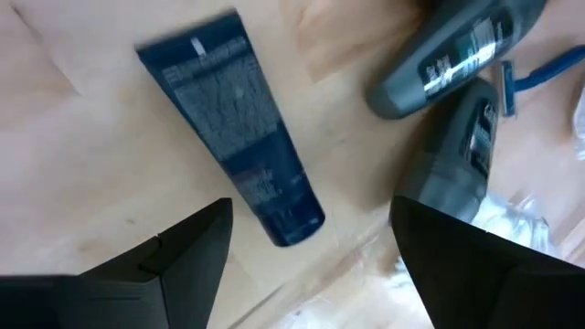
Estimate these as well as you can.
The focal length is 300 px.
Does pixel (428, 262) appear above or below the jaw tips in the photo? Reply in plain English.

Pixel (428, 262) appears below the jaw tips in the photo.

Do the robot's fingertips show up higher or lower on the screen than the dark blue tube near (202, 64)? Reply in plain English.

In the frame, the robot's fingertips appear lower than the dark blue tube near (202, 64).

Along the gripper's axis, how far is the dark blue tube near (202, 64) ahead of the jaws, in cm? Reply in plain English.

Moving straight along its axis, the tool tip reaches the level of the dark blue tube near (202, 64) after 3.0 centimeters.

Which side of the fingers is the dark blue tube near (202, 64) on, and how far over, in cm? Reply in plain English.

The sideways correction needed to align the end effector with the dark blue tube near (202, 64) is 4.6 centimeters left.

